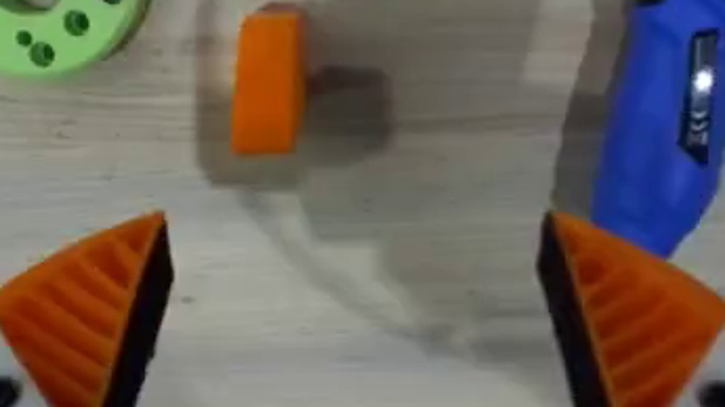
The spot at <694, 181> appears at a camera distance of 292 millimeters.
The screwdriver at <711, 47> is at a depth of 279 millimeters.
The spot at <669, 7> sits 280 millimeters from the camera.
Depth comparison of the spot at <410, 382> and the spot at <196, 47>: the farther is the spot at <410, 382>.
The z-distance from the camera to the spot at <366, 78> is 322 millimeters.
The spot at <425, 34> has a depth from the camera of 317 millimeters.
